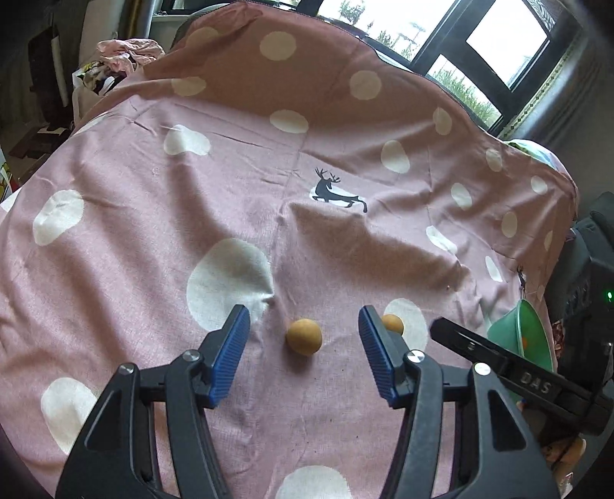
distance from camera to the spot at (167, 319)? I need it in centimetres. 13.4 centimetres.
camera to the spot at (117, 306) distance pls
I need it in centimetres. 11.7 centimetres.
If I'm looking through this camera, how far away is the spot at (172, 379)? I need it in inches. 2.4 inches.
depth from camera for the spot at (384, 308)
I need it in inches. 8.9 inches.
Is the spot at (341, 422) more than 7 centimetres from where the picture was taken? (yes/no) Yes.
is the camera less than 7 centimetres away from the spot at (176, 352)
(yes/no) No.
